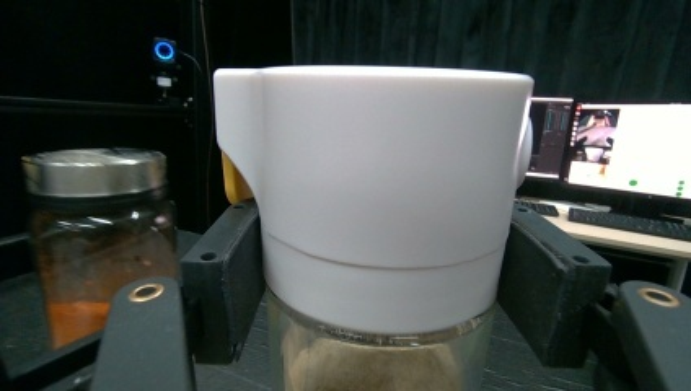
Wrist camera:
**Question:** Is it the case that the keyboard at (620,220) is closer to the camera than the held jar at (93,237)?
**Answer:** No.

**Question:** Tell me how far into the scene the spot at (463,206) sits, measured from the camera.
**Answer:** 6.2 cm.

**Question:** I'd like the distance from the camera to the spot at (473,176).
**Answer:** 6.1 cm.

**Question:** Depth estimate for the spot at (321,202), please.
**Answer:** 6.3 cm.

**Question:** Could you check which is nearer to the camera, the spot at (585,41) or the spot at (189,36)?
**Answer:** The spot at (189,36).

**Question:** Give an estimate of the distance between the keyboard at (620,220) and the held jar at (93,237).
**Answer:** 149.3 cm.

